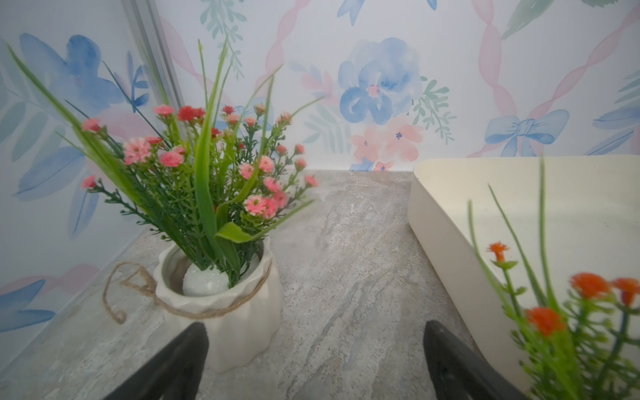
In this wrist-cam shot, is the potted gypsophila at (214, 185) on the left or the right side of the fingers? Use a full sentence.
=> Aligning the TCP with the potted gypsophila at (214, 185) requires a shift to the left.
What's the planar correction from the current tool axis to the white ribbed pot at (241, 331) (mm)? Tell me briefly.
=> You'd move 54 mm left and 62 mm down.
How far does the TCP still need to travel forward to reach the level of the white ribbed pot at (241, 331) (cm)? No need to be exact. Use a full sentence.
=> Counting only the direction the gripper points, the white ribbed pot at (241, 331) is ahead of the jaw tips by 4 cm.
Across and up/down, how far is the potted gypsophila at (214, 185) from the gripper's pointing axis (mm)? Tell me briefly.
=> It's 60 mm left and 37 mm up.
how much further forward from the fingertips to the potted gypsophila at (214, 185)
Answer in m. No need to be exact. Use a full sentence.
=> In the gripper's forward direction, the gap from the tips to the potted gypsophila at (214, 185) measures 0.06 m.
